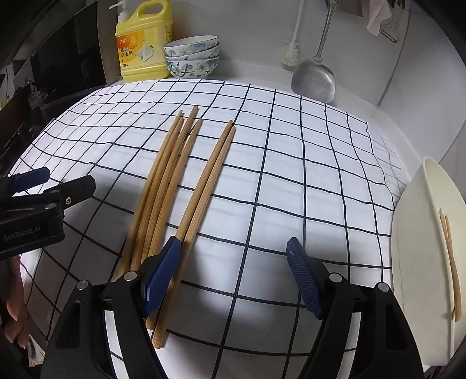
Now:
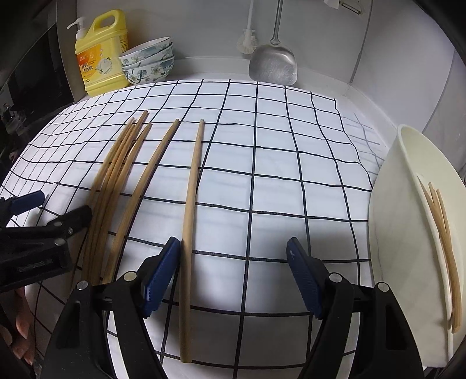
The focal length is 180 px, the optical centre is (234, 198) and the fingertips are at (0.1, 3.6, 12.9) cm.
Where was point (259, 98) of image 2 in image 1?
[302, 112]
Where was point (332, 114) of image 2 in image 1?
[364, 136]
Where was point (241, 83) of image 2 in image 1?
[286, 94]
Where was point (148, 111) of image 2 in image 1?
[198, 107]
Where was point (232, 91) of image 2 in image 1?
[277, 101]
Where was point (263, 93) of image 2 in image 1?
[305, 108]
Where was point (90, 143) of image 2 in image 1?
[133, 128]
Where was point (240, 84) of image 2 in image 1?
[285, 95]
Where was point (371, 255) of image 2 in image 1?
[392, 264]
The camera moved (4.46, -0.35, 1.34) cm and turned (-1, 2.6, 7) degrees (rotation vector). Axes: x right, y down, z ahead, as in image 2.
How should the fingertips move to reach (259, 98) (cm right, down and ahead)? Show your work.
Same point in image 1: (302, 112)
Lens distortion: too large to triangulate
Depth by eye ≈ 24.4 cm
Right of the camera ≈ 4.0 cm
Down from the camera ≈ -15.6 cm
Offset = (right, down, depth) - fingertips = (4.0, -15.6, 24.4) - (0.1, 3.6, 12.9) = (3.9, -19.2, 11.5) cm
Between the fingers? no
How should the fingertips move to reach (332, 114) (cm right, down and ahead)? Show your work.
Same point in image 1: (364, 136)
Lens distortion: too large to triangulate
Depth by eye ≈ 23.9 cm
Right of the camera ≈ 16.2 cm
Down from the camera ≈ -14.0 cm
Offset = (right, down, depth) - fingertips = (16.2, -14.0, 23.9) - (0.1, 3.6, 12.9) = (16.1, -17.6, 11.0) cm
Between the fingers? no
